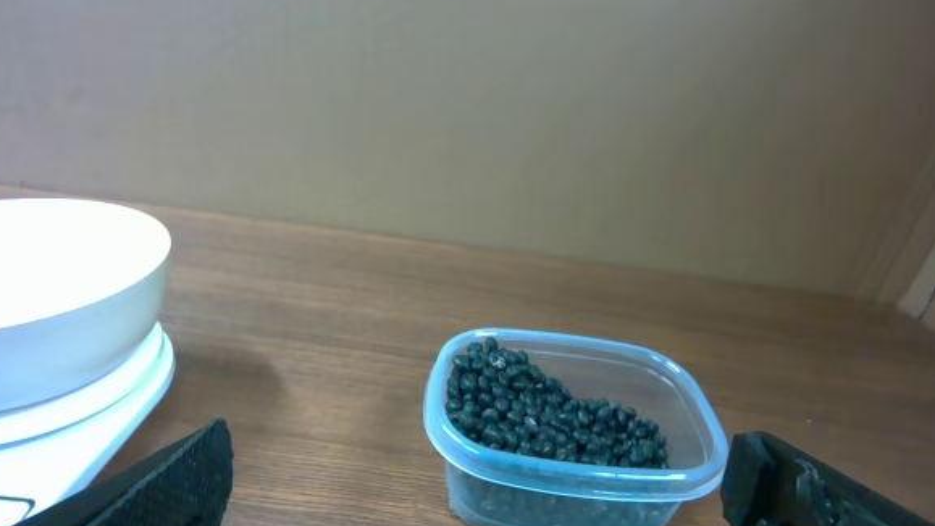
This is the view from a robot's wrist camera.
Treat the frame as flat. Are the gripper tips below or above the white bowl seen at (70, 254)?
below
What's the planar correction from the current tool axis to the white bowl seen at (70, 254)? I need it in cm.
left: 28.9 centimetres, then down: 7.1 centimetres
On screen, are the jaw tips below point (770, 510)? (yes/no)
no
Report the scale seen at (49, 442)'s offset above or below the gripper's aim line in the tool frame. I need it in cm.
down: 12.8 centimetres
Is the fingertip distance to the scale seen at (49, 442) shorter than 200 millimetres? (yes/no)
no
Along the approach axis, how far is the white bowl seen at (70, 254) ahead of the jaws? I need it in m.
0.253 metres
